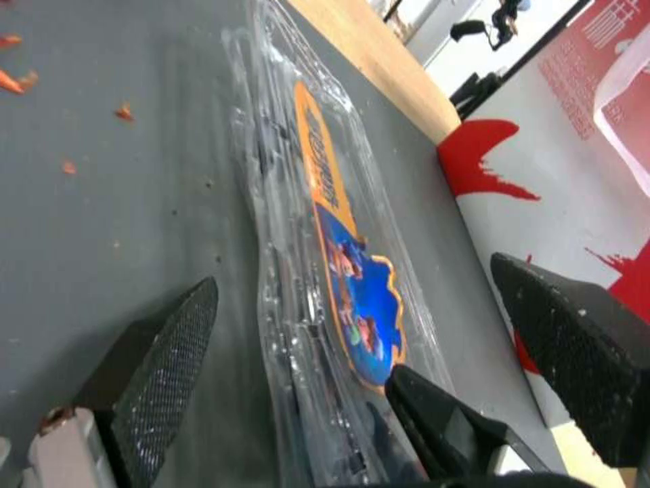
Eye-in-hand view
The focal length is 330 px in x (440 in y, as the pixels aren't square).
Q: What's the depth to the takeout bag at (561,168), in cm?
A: 34 centimeters
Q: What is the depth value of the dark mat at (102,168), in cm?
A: 12 centimeters
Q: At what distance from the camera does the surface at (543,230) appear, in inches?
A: 14 inches
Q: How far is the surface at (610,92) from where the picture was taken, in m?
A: 0.28 meters
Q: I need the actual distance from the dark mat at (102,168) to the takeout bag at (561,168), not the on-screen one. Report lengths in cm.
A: 40 centimeters
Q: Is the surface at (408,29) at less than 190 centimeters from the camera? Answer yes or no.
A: No
